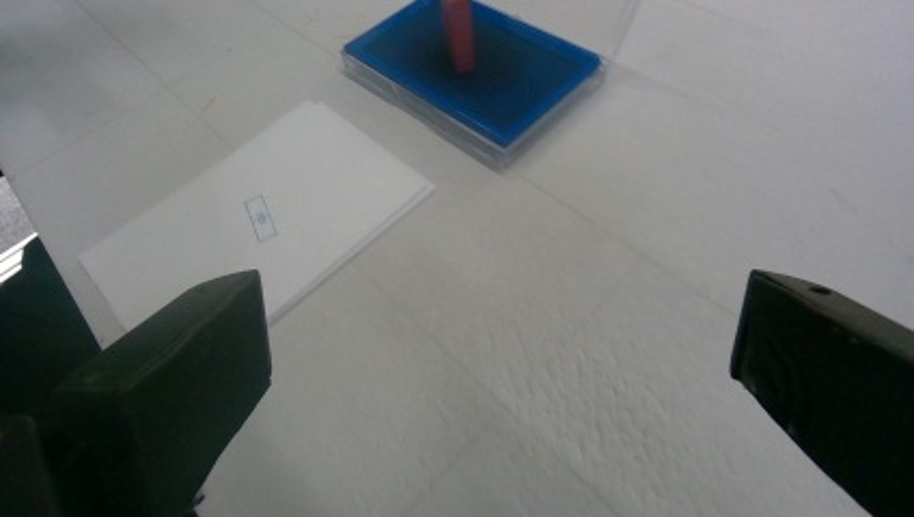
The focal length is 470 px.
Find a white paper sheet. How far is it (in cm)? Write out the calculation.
Position in the image: (281, 212)
Endpoints: (124, 324), (381, 149)
Size in pixels = √((381 - 124)² + (324 - 149)²) = 311 px
Physical size ≈ 15.1 cm
Distance from the camera = focal length × physical size / size in pixels = 470 × 15.1 / 311 = 22.8 cm
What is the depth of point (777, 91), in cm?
25.6
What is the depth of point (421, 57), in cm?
27.5
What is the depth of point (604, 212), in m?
0.224
